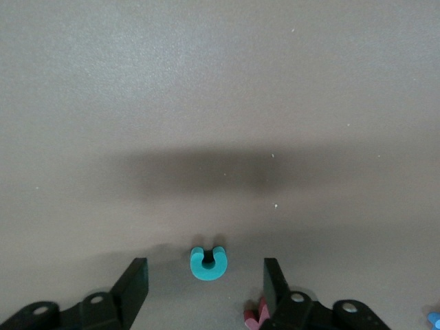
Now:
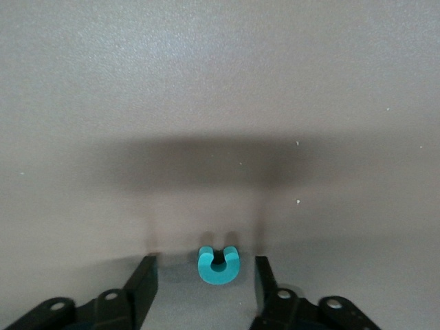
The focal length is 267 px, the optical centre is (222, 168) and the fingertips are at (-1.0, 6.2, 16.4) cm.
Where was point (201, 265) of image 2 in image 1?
[193, 264]
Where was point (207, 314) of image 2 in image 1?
[200, 308]
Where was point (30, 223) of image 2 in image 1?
[43, 230]
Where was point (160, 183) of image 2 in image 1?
[156, 193]
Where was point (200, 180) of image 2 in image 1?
[190, 189]
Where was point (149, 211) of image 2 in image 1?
[147, 217]
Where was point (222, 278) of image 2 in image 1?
[212, 275]
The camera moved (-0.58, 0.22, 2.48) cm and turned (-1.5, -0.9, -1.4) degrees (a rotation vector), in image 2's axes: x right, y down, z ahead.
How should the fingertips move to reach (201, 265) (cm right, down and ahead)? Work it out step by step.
Match in image 1: (193, 264)
Lens distortion: small
Corrected for the turn = (193, 264) rotated by (1.5, 0.9, 1.4) degrees = (195, 255)
Parallax in y = 255 - 265 = -10 px
Pixels from centre = 255 - 168 = 87 px
Depth = (focal length · move down - pixels from centre · move ahead) / parallax = (267 · 0.22 - 87 · 2.48) / (-10) = (58.74 - 215.76) / (-10) = -157.02 / (-10) = 15.7 cm
Right of the camera = (x - centre x) · depth / focal length = (201 - 222) · 15.7 / 267 = -1.2 cm
Down from the camera = (y - centre y) · depth / focal length = (265 - 168) · 15.7 / 267 = 5.7 cm
Offset = (right, down, depth) - fingertips = (-1.2, 5.7, 15.7) - (-1.0, 6.2, 16.4) = (-0.2, -0.5, -0.7) cm
Would closing now pinch that exact spot? yes
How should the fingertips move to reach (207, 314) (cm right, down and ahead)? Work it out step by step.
Match in image 1: (200, 308)
Lens distortion: small
Corrected for the turn = (200, 308) rotated by (1.5, 0.9, 1.4) degrees = (201, 299)
Parallax in y = 299 - 314 = -15 px
Pixels from centre = 299 - 168 = 131 px
Depth = (focal length · move down - pixels from centre · move ahead) / parallax = (267 · 0.22 - 131 · 2.48) / (-15) = (58.74 - 324.88) / (-15) = -266.14 / (-15) = 17.7 cm
Right of the camera ≈ -0.9 cm
Down from the camera ≈ 9.8 cm
Offset = (right, down, depth) - fingertips = (-0.9, 9.8, 17.7) - (-1.0, 6.2, 16.4) = (0.1, 3.6, 1.3) cm
Would closing now pinch that exact spot? no
